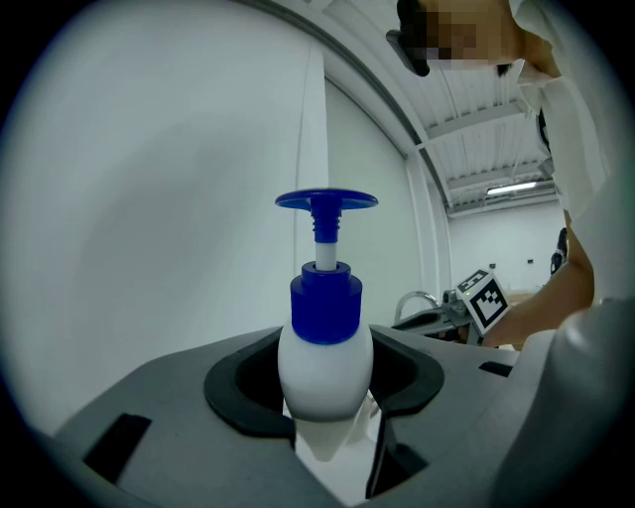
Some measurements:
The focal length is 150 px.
How far is it from point 274,270 over to point 200,134? [cm] A rough figure will do.
Answer: 28
Would you say point 379,156 sits under 200 cm away from the camera? Write 1 for yes and 0 for no.
Answer: 1
Point 198,273 or the bottle at 325,356: which one is nearer the camera?
Answer: bottle at 325,356
How far back from the lens is point 219,332? [cm] A rough figure will do.
Answer: 19
Compare the depth of point 200,257 and point 274,270; which is closer to the camera?
Answer: point 200,257
How far is the bottle at 325,356 to point 219,332? [cm] A rough figure will do.
Answer: 21
